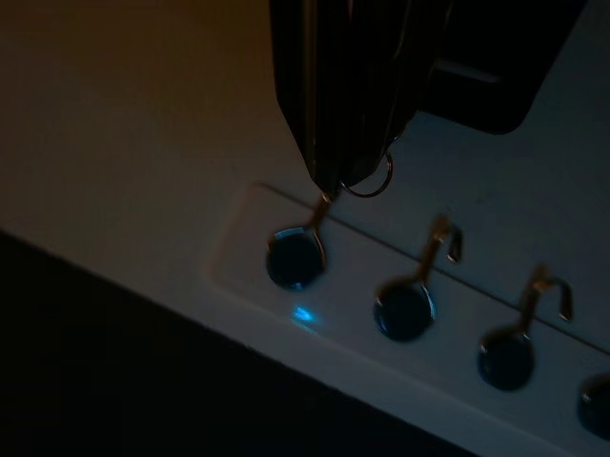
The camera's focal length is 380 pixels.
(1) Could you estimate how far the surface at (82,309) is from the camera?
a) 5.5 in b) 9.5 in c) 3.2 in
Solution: a)
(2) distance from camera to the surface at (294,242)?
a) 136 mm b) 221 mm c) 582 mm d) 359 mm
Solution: a)
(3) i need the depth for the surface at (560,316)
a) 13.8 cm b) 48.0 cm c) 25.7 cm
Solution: a)
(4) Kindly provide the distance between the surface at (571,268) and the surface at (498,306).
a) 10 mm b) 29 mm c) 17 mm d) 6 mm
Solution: b)
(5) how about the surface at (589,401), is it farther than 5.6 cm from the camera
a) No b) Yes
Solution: b)
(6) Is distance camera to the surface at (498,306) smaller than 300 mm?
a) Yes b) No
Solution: a)
